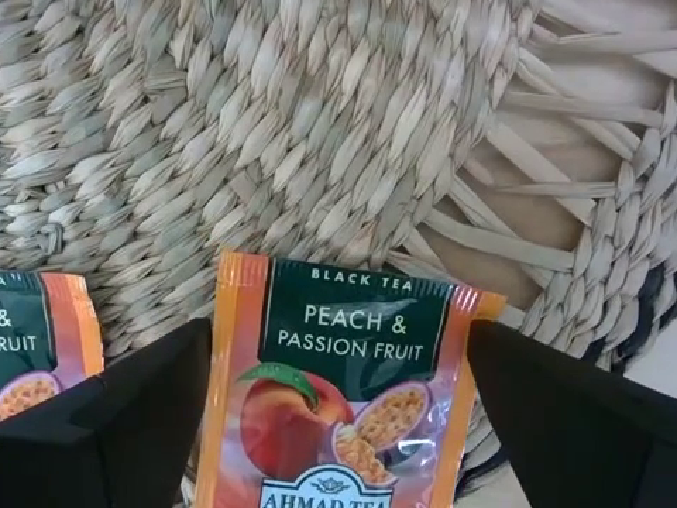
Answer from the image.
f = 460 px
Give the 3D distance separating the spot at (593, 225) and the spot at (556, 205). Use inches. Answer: 0.4 inches
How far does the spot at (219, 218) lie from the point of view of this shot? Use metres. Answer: 0.105 metres
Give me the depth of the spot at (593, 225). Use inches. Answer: 4.2 inches
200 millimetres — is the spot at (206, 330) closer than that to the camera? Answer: yes
